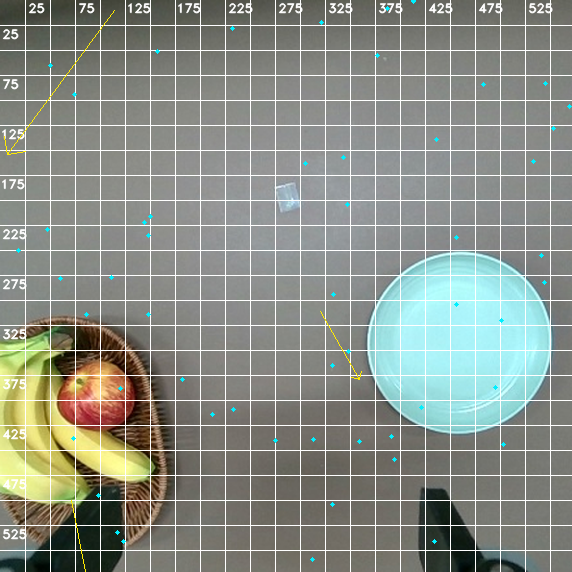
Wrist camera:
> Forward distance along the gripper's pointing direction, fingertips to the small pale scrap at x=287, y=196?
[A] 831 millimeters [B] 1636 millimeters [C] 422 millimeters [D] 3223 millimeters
[C] 422 millimeters
